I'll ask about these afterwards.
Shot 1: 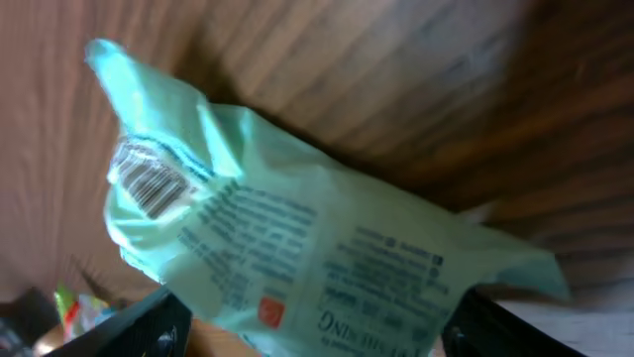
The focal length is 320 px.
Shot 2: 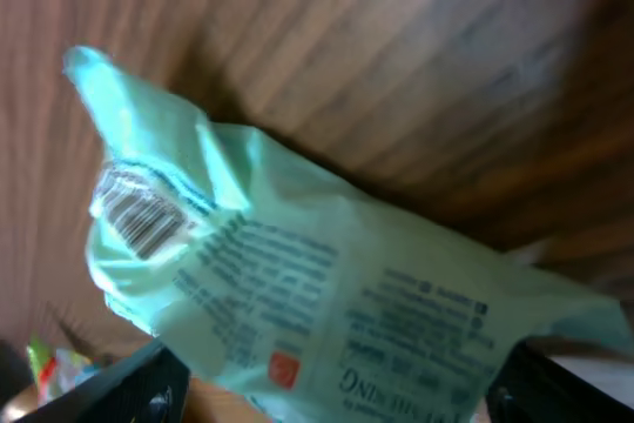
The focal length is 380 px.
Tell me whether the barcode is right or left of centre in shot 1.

left

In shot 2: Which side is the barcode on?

left

